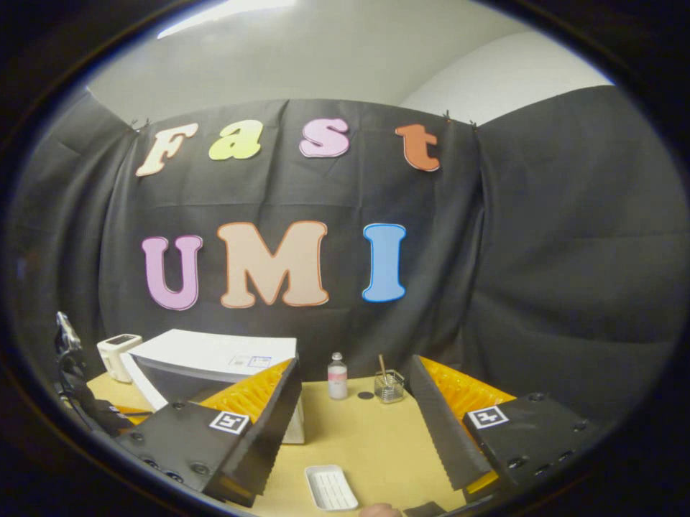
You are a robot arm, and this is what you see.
How far does the camera sit from the spot at (187, 374) in centimetres? Answer: 32.6
Which is further off, the spot at (479, 115) or the spot at (538, 191)? Answer: spot at (479, 115)
Guess how far the spot at (277, 128) is from the lens. Answer in centimetres. Answer: 74.7
